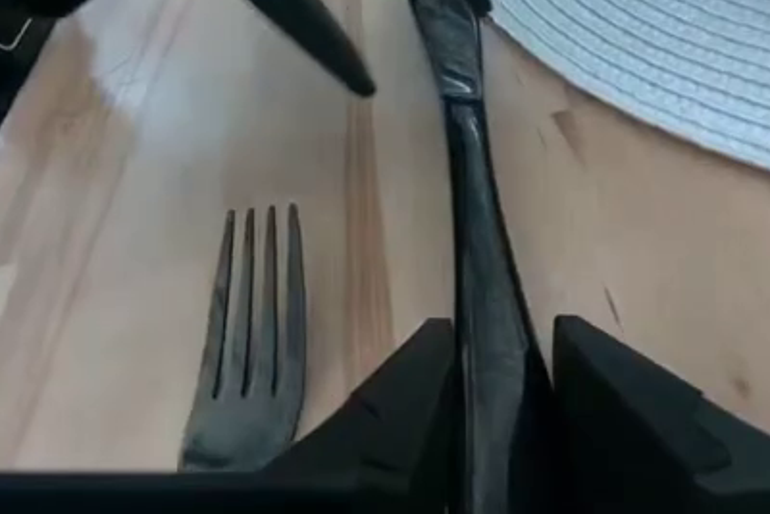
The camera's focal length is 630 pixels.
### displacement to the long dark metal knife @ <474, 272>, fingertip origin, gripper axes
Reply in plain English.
That's 0.2 in left, 0.5 in up and 0.2 in forward.

